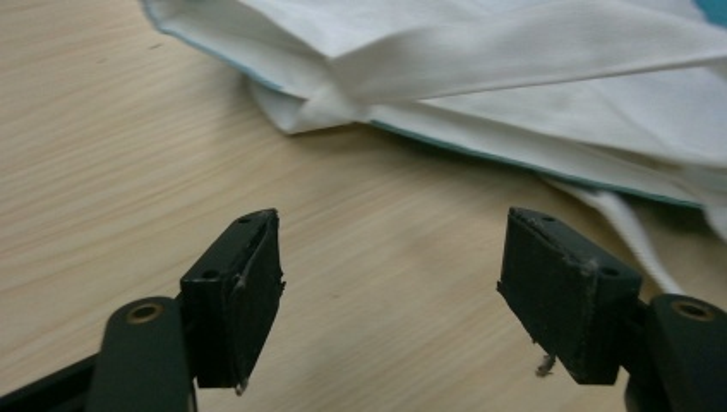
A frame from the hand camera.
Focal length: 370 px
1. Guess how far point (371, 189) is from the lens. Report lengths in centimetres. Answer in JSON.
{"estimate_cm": 18.2}
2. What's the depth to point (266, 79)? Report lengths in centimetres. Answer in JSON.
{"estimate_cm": 19.9}
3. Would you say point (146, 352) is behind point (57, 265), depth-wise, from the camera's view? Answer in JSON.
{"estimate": false}
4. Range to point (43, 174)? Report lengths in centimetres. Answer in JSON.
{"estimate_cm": 18.5}
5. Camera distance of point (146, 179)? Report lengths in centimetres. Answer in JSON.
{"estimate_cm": 18.4}
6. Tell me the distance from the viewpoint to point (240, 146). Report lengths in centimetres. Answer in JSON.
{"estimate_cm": 19.5}
